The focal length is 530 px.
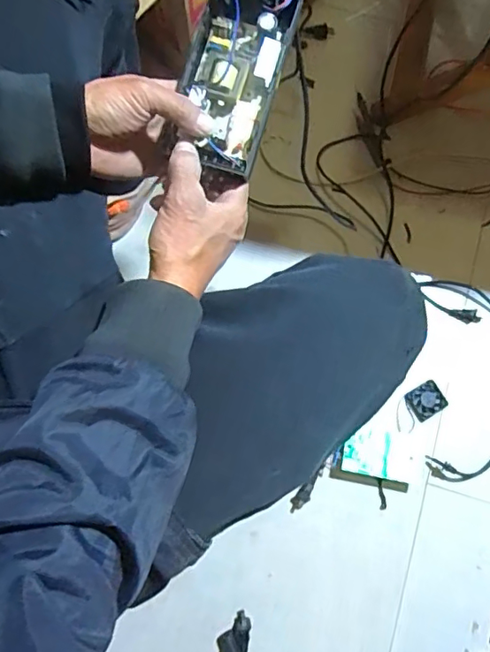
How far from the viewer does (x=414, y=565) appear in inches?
32.79

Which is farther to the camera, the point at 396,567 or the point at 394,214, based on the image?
the point at 394,214

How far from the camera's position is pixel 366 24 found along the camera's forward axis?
37.80 inches

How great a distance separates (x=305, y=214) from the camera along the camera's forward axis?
89.8 centimetres

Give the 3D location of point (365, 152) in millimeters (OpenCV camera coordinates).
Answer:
(217, -313, 927)

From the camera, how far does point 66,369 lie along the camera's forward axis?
386 millimetres

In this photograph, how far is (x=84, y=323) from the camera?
450 millimetres

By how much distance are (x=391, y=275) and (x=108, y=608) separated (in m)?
0.338

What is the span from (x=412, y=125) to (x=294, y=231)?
0.930 ft

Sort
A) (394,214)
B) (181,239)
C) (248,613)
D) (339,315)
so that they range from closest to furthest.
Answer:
1. (181,239)
2. (339,315)
3. (248,613)
4. (394,214)

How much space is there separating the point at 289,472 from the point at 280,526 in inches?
17.07

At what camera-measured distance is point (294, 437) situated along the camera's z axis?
453 millimetres

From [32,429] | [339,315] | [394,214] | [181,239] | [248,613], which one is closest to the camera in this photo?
[32,429]

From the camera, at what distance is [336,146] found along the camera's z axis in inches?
36.29

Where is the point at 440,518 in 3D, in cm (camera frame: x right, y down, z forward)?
(30.3, 29.4, 84.1)

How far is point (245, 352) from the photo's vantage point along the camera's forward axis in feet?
1.501

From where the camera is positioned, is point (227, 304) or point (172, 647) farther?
point (172, 647)

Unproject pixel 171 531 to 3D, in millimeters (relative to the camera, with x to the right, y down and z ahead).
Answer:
(-56, 156, 427)

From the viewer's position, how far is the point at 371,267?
48.9 cm

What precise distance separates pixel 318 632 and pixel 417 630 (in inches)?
5.69

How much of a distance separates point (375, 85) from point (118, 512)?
2.835 ft

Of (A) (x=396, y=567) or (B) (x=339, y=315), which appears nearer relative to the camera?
(B) (x=339, y=315)

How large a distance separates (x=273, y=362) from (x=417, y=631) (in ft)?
1.952
